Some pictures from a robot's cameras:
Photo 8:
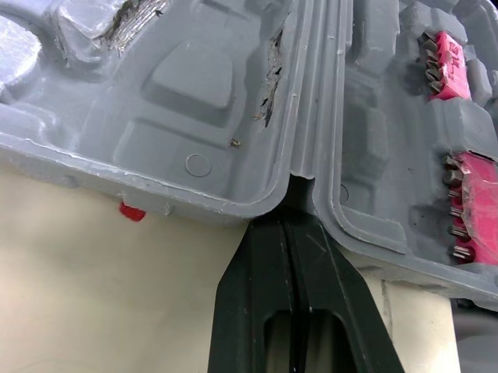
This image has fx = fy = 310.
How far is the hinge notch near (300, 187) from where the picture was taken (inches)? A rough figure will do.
3 in.

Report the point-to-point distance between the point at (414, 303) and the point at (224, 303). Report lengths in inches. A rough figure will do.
4 in.

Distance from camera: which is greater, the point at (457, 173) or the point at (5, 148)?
The point at (457, 173).

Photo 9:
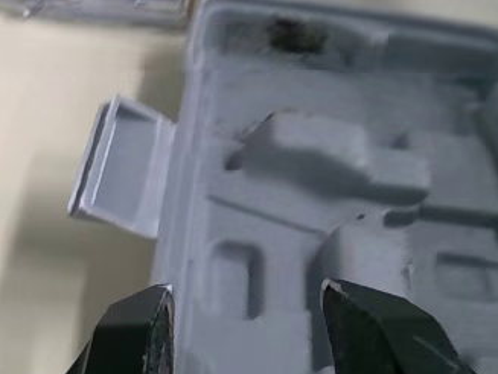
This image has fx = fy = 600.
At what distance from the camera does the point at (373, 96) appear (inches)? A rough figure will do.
9 in.

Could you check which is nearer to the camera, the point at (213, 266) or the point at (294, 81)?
The point at (213, 266).

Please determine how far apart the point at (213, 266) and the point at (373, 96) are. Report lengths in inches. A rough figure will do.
4 in.

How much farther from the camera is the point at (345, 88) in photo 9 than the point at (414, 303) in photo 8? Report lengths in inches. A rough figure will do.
4 in.

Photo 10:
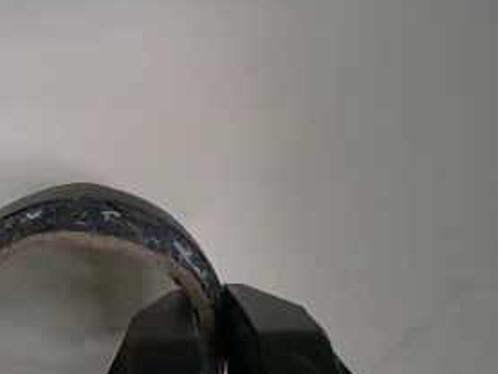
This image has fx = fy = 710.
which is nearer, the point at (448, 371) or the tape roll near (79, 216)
The tape roll near (79, 216).

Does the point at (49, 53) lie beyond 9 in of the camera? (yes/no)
No.

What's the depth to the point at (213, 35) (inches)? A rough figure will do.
4 in.

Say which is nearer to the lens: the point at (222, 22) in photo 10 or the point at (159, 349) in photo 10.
The point at (159, 349) in photo 10.

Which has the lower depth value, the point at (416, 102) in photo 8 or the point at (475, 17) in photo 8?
The point at (416, 102) in photo 8.

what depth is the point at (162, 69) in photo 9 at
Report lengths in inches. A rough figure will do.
9 in.

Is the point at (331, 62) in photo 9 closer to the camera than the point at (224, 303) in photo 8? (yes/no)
No.

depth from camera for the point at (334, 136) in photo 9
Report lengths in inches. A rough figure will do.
7 in.

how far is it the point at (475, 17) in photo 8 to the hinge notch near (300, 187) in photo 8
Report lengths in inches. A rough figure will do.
8 in.

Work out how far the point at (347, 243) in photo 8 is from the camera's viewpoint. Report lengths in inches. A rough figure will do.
3 in.

